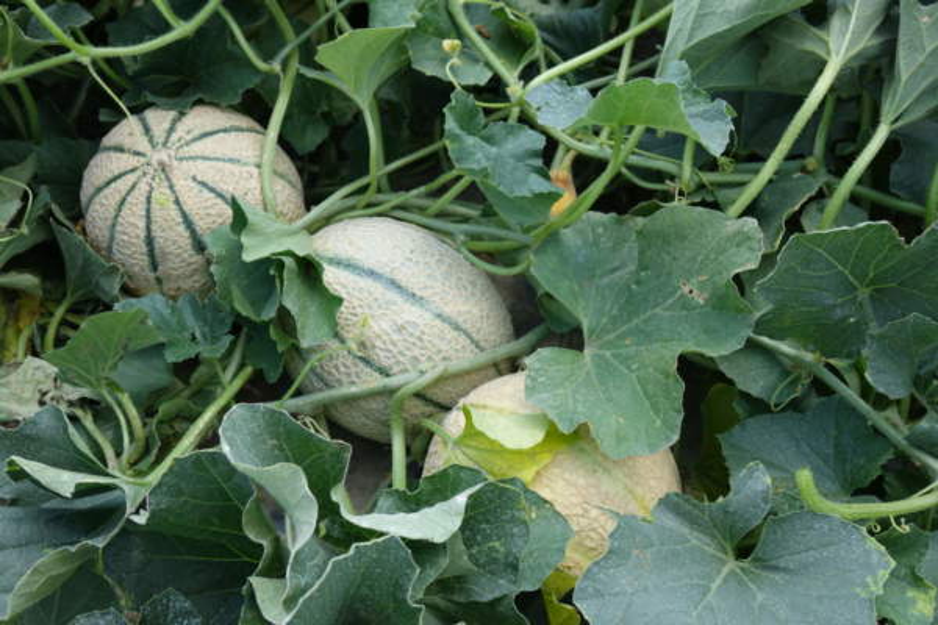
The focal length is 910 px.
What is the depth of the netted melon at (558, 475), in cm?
63.0
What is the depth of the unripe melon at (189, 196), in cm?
64.5
